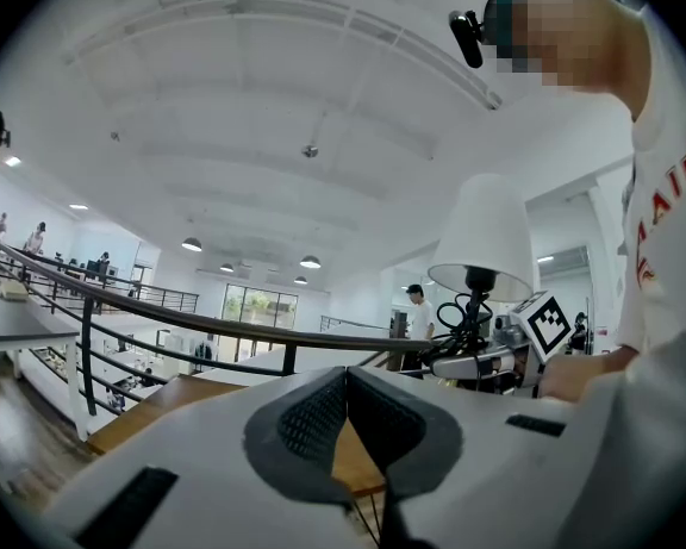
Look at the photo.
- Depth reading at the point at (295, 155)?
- 2.68 metres
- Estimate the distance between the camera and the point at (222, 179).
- 3.18 metres
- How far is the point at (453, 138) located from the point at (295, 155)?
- 2.39 metres
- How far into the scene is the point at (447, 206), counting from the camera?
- 1.88 metres
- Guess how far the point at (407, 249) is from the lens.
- 2.57 metres
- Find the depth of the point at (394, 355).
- 2.48 metres
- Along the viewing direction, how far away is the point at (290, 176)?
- 3.16 metres
